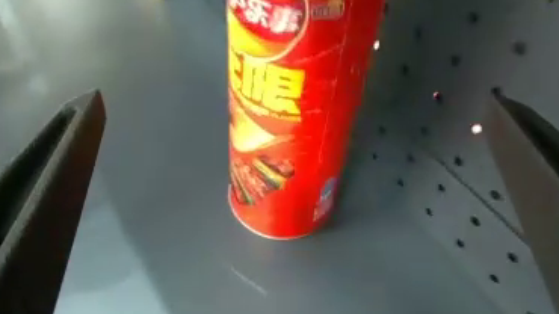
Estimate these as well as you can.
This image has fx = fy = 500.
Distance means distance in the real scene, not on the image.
Question: I want to know how far point (305, 254) is from point (434, 129).
Answer: 10.9 cm

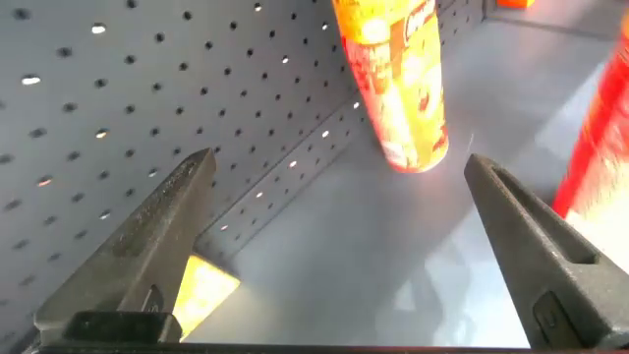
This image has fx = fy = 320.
Question: I want to know how far point (586, 281) is from point (100, 309).
Answer: 10.3 cm

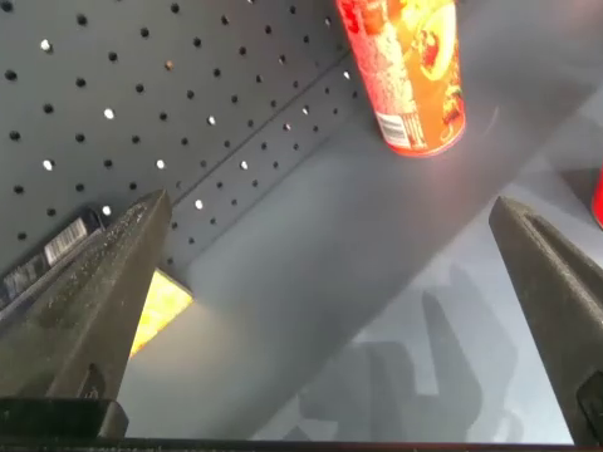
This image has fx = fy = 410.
Question: I want to know how far point (568, 290) is from point (464, 402).
Answer: 15.8 cm

